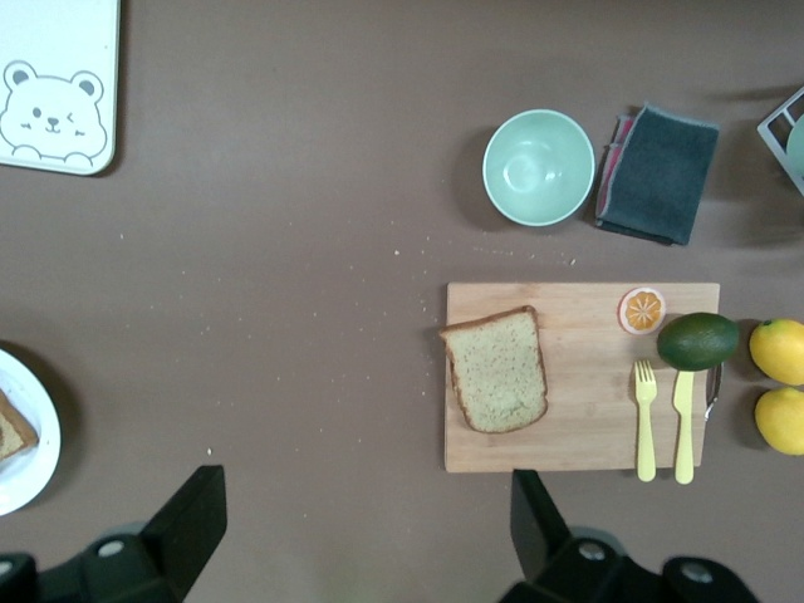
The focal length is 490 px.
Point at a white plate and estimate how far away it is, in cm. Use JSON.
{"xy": [27, 471], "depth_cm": 57.9}
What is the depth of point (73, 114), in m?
0.536
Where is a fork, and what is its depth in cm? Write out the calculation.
Position in the image: (643, 371)
Edges: (645, 360), (648, 480)
Apparent size = √((648 - 645)² + (480 - 360)²) = 120 px
True size ≈ 15.4 cm
Depth = focal length · true size / apparent size = 490 · 15.4 / 120 = 62.9 cm
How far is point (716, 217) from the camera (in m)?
0.578
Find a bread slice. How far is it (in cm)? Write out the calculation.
Position in the image: (493, 351)
Edges: (486, 316), (513, 430)
Apparent size = √((513 - 486)² + (430 - 316)²) = 117 px
True size ≈ 14.2 cm
Depth = focal length · true size / apparent size = 490 · 14.2 / 117 = 59.5 cm
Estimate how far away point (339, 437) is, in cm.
61.0
